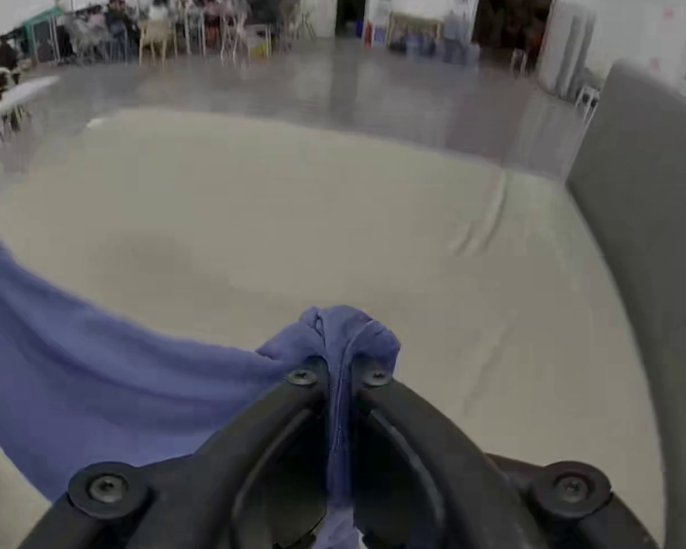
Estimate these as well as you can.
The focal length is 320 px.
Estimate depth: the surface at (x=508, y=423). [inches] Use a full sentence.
From where the picture was taken, the surface at (x=508, y=423) is about 17.8 inches away.
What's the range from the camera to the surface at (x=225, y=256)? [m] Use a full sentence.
The surface at (x=225, y=256) appears at a camera distance of 0.639 meters.
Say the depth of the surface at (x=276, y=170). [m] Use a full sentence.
The distance between the lens and the surface at (x=276, y=170) is 0.862 meters.
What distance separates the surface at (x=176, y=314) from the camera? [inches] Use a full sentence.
Looking through the camera, the surface at (x=176, y=314) is about 21.0 inches away.
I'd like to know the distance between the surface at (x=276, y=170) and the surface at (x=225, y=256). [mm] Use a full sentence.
A string stretched from the surface at (x=276, y=170) to the surface at (x=225, y=256) would measure 346 millimeters.
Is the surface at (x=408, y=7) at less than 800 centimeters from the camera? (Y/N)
Y.
